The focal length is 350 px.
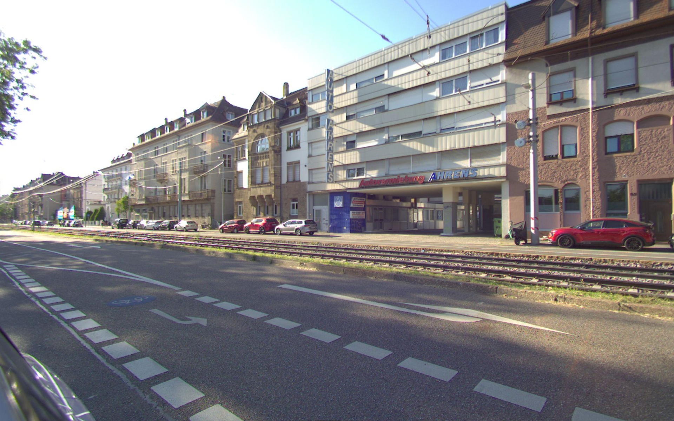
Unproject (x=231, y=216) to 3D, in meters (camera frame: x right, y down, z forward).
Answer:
(-15.25, 1.03, 53.13)

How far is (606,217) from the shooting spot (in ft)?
57.0

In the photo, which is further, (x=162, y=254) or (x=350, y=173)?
(x=350, y=173)

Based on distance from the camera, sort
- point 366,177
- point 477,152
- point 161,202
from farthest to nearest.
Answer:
point 161,202
point 366,177
point 477,152

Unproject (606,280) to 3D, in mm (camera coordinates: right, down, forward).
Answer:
(6345, 1599, 8102)

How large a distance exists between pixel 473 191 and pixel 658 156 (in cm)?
1422

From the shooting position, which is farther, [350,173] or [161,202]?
[161,202]

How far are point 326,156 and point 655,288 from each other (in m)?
27.8

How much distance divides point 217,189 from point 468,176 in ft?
122

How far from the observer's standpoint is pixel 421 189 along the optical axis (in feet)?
99.6

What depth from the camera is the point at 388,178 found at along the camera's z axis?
99.2ft

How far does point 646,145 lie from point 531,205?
658 centimetres

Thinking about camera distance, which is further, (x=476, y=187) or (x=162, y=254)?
(x=476, y=187)

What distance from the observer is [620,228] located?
54.2ft

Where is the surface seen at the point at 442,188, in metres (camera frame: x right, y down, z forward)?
(9.47, -1.68, 29.91)

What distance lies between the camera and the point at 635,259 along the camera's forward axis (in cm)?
1196

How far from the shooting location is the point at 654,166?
19.0 meters

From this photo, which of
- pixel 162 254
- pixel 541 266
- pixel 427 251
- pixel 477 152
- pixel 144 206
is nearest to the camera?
pixel 541 266

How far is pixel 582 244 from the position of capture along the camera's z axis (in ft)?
57.3

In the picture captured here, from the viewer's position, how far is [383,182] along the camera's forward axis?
99.6 feet

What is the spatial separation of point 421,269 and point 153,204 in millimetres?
62478

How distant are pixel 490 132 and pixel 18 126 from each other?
40982mm

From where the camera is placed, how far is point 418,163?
1129 inches
